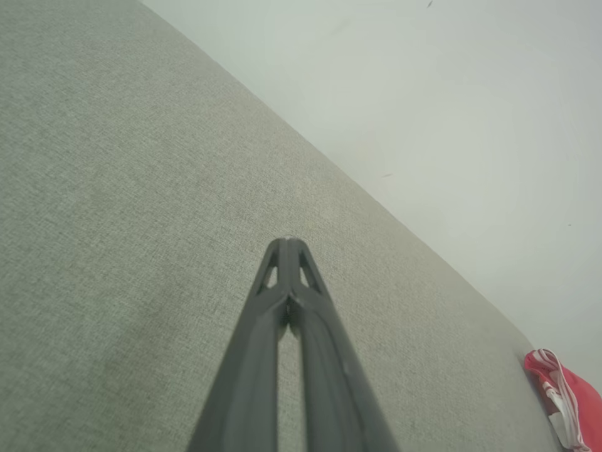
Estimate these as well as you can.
Does the surface at (84, 239) or the surface at (358, 218) sit farther from the camera? Answer in JSON.

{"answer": "surface at (358, 218)"}

Camera-to-surface at (32, 267) range (cm)? Answer in JSON.

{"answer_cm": 12.3}

Is the camera more than 20 cm away from the surface at (335, 191)? Answer in JSON.

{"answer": true}

